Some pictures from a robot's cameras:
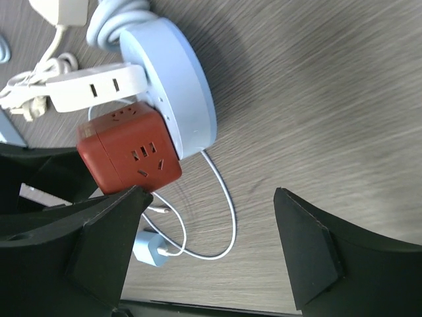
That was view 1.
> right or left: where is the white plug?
left
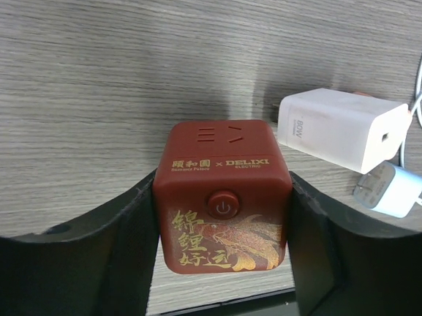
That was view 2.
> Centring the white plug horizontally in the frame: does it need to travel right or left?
left
